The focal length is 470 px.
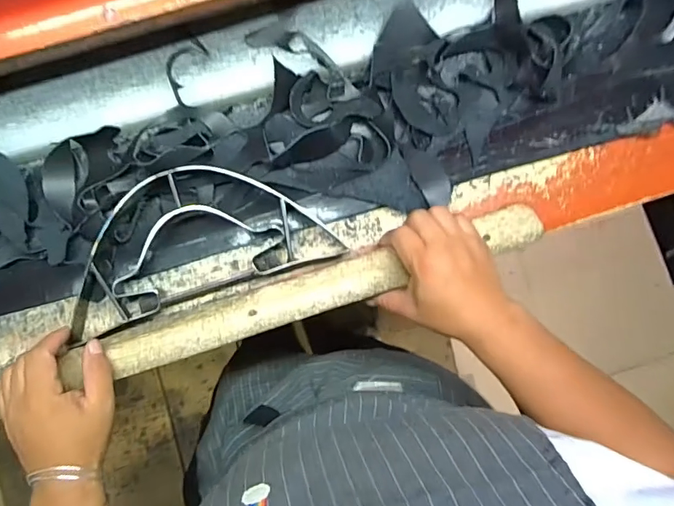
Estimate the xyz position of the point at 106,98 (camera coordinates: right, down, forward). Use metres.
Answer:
(-0.220, -0.147, 0.439)

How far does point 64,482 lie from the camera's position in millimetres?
351

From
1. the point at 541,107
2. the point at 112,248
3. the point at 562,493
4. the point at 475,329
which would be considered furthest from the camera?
the point at 541,107

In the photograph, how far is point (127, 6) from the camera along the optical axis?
384 millimetres

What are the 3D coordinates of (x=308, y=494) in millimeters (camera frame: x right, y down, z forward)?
(-15, 132, 248)

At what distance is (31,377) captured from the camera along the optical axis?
362mm

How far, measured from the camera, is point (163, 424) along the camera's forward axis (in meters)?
1.259

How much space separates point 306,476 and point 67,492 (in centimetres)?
22.4

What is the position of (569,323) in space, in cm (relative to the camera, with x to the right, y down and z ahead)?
(87.8, 27.0, 181.0)

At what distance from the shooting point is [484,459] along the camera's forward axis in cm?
25.5

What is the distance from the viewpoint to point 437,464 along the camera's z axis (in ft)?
0.831

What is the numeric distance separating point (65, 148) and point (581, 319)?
1807mm

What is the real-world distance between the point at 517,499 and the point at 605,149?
414 millimetres

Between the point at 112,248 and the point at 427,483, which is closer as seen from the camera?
the point at 427,483

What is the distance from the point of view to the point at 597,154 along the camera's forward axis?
1.693 ft

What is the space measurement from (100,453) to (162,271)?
173 mm

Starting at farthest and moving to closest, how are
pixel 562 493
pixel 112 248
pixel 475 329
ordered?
pixel 112 248 → pixel 475 329 → pixel 562 493

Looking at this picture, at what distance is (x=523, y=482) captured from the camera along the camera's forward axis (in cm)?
24.1

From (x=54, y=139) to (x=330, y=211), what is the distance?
27.3cm

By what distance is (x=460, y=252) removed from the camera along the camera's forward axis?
16.23 inches

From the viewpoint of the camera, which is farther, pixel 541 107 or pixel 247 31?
pixel 541 107

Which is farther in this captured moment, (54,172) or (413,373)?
(413,373)

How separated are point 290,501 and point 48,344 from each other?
264 mm
